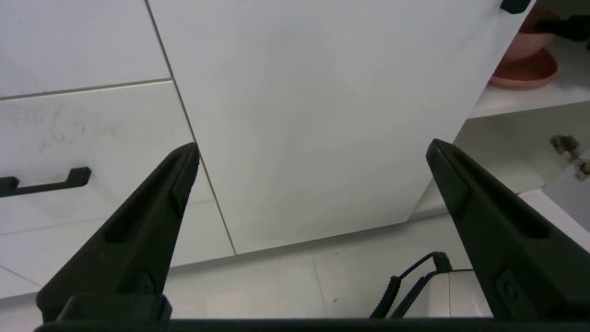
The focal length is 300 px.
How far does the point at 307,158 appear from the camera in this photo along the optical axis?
415mm

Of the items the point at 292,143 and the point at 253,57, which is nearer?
the point at 253,57

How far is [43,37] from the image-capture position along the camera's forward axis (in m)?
0.231

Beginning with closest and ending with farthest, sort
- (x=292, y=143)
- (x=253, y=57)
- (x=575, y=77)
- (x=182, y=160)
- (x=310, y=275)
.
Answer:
1. (x=182, y=160)
2. (x=253, y=57)
3. (x=292, y=143)
4. (x=575, y=77)
5. (x=310, y=275)

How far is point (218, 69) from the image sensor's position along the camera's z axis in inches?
11.03

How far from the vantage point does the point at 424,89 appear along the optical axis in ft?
1.217

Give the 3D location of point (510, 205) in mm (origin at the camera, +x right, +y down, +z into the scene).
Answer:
(65, 11, 89)

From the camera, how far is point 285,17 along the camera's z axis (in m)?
0.257

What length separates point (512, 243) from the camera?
0.079 m

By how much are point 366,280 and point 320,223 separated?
0.218 m

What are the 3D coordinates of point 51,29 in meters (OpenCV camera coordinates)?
(-0.186, -0.107, 0.228)

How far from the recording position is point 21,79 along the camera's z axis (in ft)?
0.839

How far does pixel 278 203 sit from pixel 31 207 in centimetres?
33.1

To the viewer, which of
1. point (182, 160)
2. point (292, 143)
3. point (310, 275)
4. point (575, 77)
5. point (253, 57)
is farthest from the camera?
point (310, 275)

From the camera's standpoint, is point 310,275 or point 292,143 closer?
point 292,143

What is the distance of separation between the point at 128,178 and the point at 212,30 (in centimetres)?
21.9

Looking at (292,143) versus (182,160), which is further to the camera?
(292,143)

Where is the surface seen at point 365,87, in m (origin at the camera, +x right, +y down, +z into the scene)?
(0.081, -0.093, 0.342)

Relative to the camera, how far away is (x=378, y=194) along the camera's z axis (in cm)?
54.7

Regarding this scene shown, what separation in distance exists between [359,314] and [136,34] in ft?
2.129

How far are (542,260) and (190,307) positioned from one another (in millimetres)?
717

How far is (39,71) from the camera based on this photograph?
252mm

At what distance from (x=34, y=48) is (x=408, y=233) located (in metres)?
0.764
